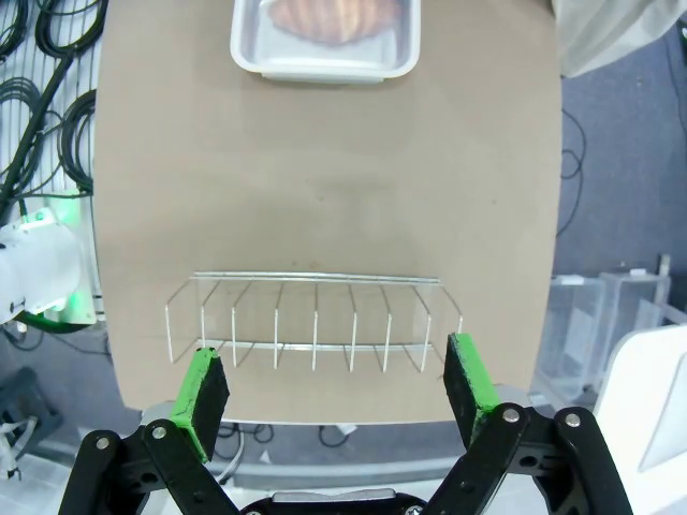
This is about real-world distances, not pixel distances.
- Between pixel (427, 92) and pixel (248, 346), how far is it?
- 14.7 inches
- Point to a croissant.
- (338, 16)
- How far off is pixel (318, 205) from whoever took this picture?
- 17.3 inches
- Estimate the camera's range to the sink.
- not in view
